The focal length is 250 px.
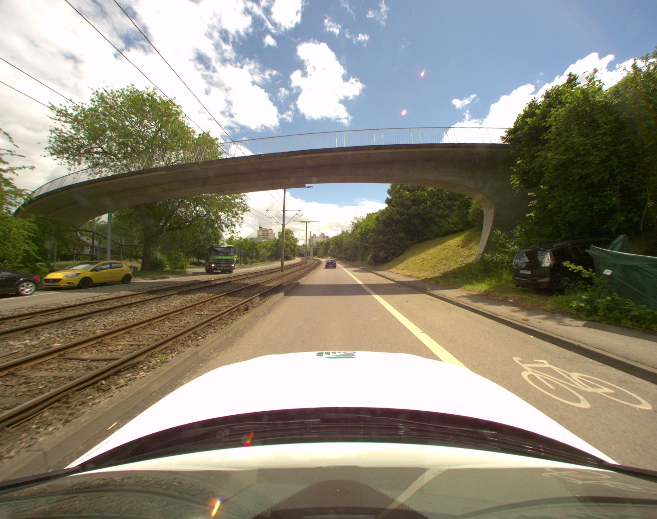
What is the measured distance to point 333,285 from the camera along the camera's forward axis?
49.2 ft

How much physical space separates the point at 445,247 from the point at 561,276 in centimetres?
1671

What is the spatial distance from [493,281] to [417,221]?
19990 millimetres

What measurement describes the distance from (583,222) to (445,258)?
10.6 metres

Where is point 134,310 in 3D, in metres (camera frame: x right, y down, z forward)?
(-6.19, 1.62, 7.66)

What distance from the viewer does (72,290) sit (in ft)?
42.2

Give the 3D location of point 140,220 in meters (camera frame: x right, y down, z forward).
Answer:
(-18.15, -3.54, 23.18)

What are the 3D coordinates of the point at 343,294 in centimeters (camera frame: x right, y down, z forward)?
(48, 160, 1104)

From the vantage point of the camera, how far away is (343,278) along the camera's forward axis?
1976 cm

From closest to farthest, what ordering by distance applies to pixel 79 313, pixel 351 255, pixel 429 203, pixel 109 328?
pixel 109 328, pixel 79 313, pixel 429 203, pixel 351 255

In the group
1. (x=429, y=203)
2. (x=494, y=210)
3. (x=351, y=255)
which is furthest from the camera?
(x=351, y=255)

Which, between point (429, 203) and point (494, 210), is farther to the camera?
point (429, 203)

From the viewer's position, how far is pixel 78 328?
5.56m

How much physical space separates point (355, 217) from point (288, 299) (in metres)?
60.7

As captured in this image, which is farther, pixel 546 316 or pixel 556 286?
pixel 556 286

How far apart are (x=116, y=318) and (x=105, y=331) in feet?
4.66

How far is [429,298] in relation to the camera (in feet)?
31.2

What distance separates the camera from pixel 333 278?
2021 cm

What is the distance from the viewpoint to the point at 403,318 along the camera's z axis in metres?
6.43

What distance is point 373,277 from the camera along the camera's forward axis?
66.1 ft

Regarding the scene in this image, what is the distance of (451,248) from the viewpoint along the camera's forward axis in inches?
893

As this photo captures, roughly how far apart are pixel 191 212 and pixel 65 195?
9.22 meters

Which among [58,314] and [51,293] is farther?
[51,293]
